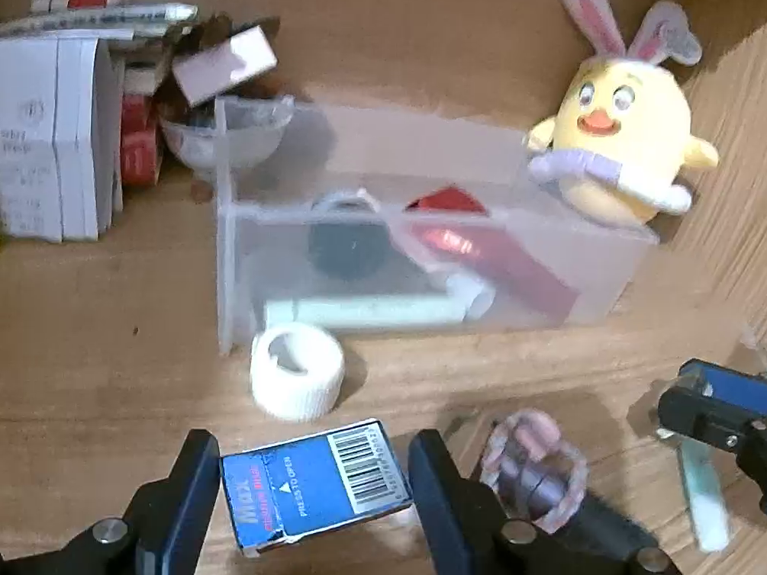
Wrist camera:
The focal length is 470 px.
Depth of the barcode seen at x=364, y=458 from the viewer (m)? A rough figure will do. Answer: 0.12 meters
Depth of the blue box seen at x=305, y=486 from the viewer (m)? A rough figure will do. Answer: 0.11 meters
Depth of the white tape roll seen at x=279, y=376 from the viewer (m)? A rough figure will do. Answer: 0.18 meters
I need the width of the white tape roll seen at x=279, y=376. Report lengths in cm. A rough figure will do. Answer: 4 centimeters
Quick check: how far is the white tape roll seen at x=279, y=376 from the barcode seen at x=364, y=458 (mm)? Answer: 72 millimeters
